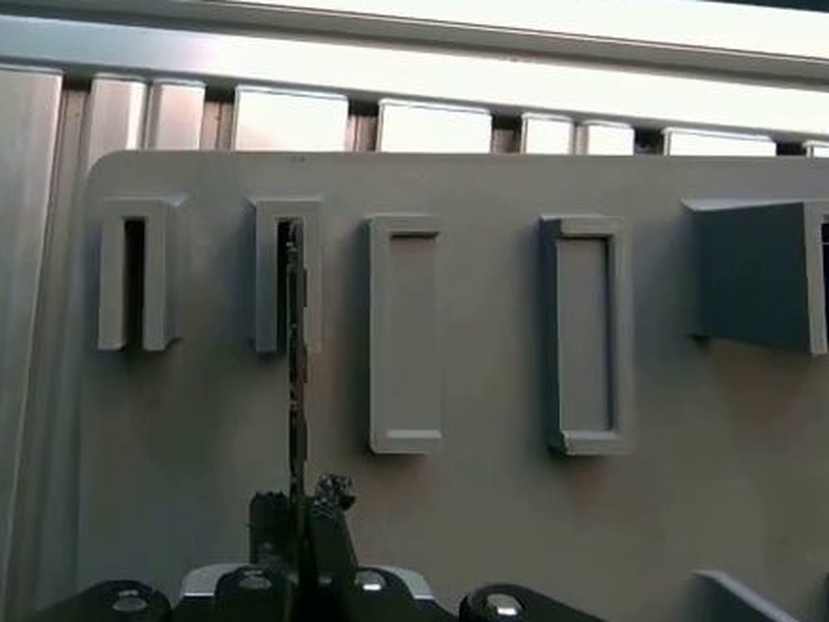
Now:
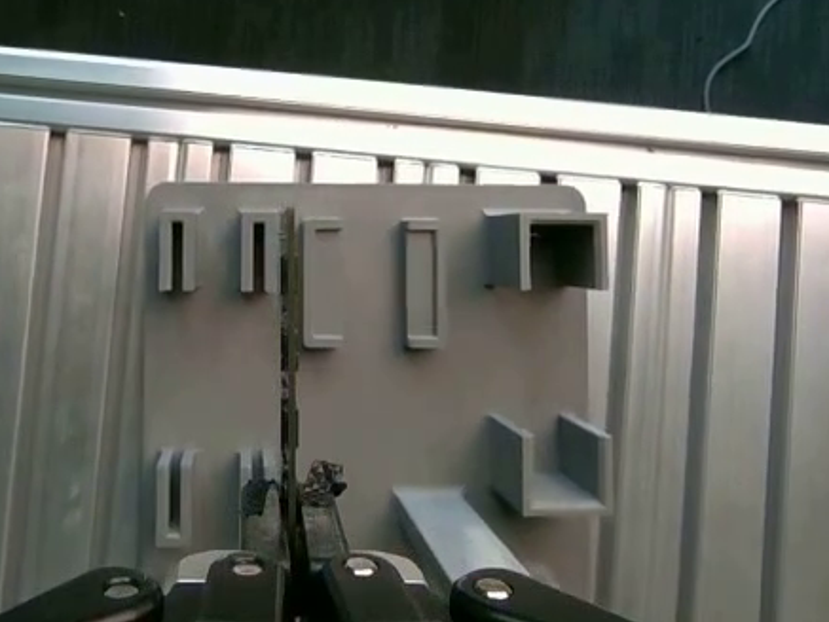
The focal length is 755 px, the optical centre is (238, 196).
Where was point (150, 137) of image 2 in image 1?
[97, 74]
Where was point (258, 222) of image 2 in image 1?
[287, 220]
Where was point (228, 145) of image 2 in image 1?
[231, 87]
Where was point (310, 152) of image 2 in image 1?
[375, 100]
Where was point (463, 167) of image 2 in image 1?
[641, 127]
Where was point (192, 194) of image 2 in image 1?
[166, 171]
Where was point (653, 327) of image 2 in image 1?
out of view
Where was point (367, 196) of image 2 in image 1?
[480, 175]
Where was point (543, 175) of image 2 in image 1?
[780, 141]
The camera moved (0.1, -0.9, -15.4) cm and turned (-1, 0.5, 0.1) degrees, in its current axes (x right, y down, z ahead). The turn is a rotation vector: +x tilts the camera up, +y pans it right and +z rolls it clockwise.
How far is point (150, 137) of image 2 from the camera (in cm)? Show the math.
Same point in image 1: (97, 74)
Lens distortion: small
Without the rotation = (97, 74) rotated by (1, -0.5, -0.1) degrees = (90, 60)
Disparity in y = 60 - 137 = -77 px
Pixels from centre = 60 - 196 = -136 px
Depth = (focal length * move down - pixels from centre * move ahead) / disparity = (755 * (-0.9) - (-136) * (-15.4)) / (-77) = (-679.5 - 2094.4) / (-77) = -2773.9 / (-77) = 36.0 cm
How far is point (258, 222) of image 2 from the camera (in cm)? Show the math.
Same point in image 1: (287, 220)
Lens distortion: small
Without the rotation = (287, 220) rotated by (1, -0.5, -0.1) degrees = (280, 207)
Disparity in x = 280 - 258 = 22 px
Pixels from centre = 280 - 238 = 42 px
Depth = (focal length * move right - pixels from centre * move ahead) / disparity = (755 * 0.1 - 42 * (-15.4)) / 22 = (75.5 - (-646.8)) / 22 = 722.3 / 22 = 32.8 cm
